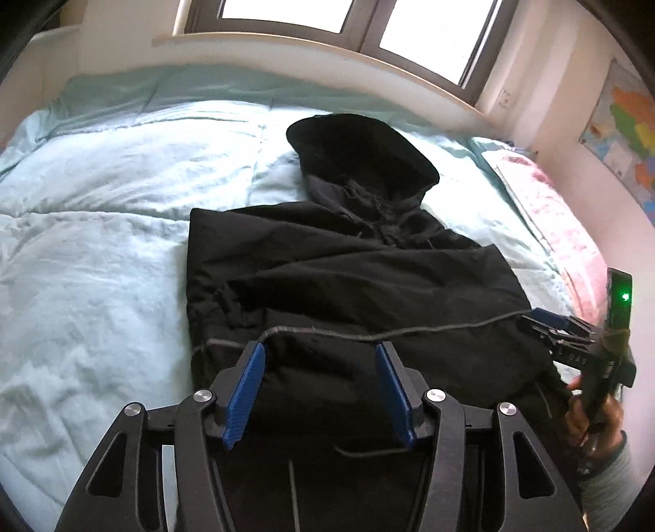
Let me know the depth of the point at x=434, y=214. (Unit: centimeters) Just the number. 45.5
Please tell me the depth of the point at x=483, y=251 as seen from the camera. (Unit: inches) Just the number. 14.9
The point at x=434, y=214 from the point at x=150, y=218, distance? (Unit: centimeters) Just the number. 47.8
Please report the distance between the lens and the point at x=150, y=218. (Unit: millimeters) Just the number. 246
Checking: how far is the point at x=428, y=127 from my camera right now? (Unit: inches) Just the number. 30.0
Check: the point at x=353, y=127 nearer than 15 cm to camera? No.
